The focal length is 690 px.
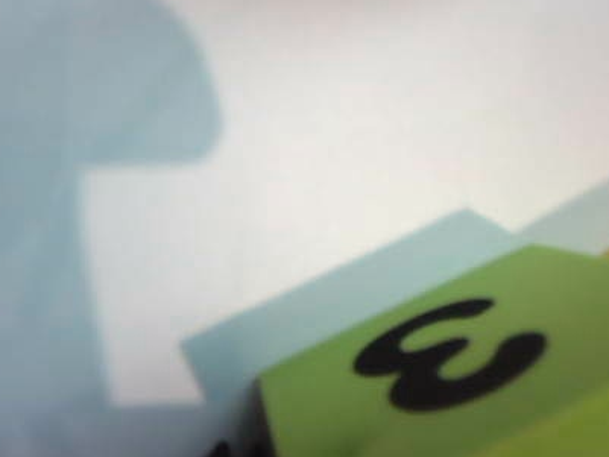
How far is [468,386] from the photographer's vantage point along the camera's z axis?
0.07 meters

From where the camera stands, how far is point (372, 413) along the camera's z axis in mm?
76

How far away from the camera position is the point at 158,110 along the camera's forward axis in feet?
0.35

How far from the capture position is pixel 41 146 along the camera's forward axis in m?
0.10

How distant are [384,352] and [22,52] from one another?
0.227ft

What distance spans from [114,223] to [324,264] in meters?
0.03

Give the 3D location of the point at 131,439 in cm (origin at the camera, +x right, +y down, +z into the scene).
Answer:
(-2.7, 3.3, 11.0)

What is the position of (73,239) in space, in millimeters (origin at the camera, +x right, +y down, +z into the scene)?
(-35, 2, 106)

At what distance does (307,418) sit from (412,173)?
0.148 feet

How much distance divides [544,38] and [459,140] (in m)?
0.02

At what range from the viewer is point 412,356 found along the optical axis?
0.285 ft

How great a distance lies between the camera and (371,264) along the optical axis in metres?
0.11

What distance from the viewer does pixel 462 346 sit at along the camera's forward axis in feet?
0.27

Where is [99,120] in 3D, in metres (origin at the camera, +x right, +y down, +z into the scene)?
(-0.031, -0.017, 0.105)

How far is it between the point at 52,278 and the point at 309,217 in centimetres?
4.1

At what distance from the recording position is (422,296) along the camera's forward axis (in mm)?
111

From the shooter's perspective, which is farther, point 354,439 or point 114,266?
point 114,266

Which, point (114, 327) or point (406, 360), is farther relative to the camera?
point (114, 327)

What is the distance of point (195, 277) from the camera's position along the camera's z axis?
4.28 inches

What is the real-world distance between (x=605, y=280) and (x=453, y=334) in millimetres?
19

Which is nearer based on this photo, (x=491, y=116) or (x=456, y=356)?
(x=456, y=356)
